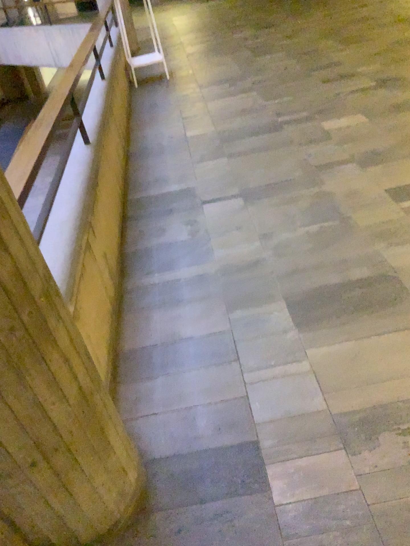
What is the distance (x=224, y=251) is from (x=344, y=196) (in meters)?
0.97

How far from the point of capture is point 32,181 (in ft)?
6.08

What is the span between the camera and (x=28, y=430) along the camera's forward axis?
1154 mm

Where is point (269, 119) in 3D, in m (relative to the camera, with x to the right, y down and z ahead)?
(0.66, -1.50, 4.61)

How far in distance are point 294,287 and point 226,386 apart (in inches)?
28.6

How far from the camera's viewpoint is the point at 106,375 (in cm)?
206

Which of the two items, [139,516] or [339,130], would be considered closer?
[139,516]

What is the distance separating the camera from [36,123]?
2357 mm

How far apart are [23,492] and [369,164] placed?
3.17 m

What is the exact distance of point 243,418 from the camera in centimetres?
186

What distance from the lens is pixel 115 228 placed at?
2.51 metres

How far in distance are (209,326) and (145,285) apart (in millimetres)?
561

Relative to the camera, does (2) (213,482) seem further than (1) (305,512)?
Yes

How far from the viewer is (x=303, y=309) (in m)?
2.31

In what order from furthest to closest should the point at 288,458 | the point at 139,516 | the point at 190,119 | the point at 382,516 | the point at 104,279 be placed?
the point at 190,119 > the point at 104,279 > the point at 288,458 > the point at 139,516 > the point at 382,516

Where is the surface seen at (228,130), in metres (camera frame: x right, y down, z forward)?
(0.25, -1.38, 4.55)

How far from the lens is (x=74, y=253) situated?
223cm

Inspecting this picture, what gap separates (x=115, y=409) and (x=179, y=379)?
1.02 ft

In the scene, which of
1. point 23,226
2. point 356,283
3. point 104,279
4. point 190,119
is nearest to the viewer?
point 23,226

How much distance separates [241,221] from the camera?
3.10 metres

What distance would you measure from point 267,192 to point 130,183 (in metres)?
1.19

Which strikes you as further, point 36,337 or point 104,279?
point 104,279

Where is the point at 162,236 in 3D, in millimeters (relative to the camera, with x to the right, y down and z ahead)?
(-286, -209, 3105)
